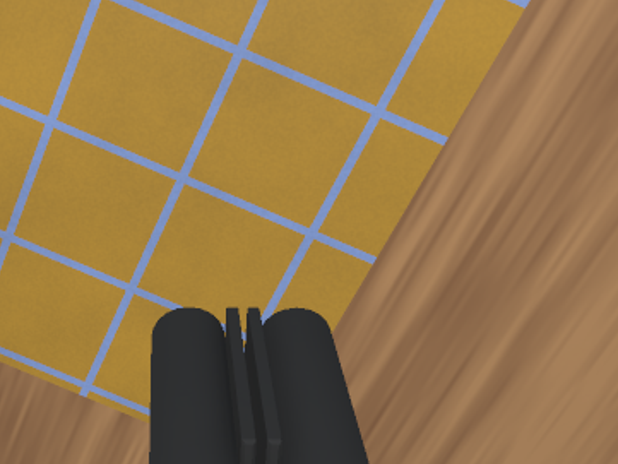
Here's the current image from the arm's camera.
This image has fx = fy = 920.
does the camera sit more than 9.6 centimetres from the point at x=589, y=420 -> yes
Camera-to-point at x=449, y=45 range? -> around 18.8 centimetres
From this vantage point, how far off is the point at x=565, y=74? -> around 19.2 centimetres
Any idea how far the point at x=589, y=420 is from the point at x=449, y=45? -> around 9.8 centimetres
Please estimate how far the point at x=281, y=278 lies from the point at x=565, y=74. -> around 7.3 centimetres
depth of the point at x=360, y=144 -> around 19.7 centimetres
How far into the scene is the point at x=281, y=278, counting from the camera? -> around 21.2 centimetres
